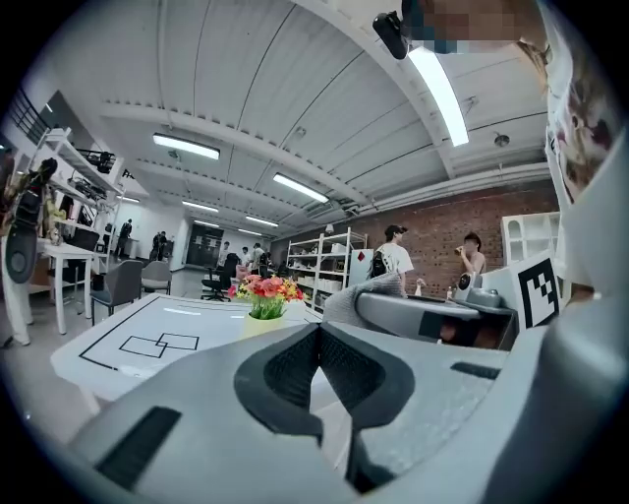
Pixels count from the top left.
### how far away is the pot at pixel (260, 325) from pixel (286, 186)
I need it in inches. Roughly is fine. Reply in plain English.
The straight-line distance between pixel (286, 186) and the pot at pixel (260, 325) is 148 in.

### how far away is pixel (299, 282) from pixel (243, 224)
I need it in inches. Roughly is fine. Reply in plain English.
The straight-line distance between pixel (243, 224) and pixel (299, 282) is 132 in.

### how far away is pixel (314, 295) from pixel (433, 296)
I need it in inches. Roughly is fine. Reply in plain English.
The straight-line distance between pixel (433, 296) and pixel (314, 295) is 108 in.

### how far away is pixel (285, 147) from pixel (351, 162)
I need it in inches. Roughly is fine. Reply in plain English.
The straight-line distance between pixel (351, 162) and pixel (285, 147) is 47 in.

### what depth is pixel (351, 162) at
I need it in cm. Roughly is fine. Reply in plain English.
In camera coordinates, pixel (351, 162) has a depth of 246 cm.

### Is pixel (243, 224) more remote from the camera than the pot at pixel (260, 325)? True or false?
true

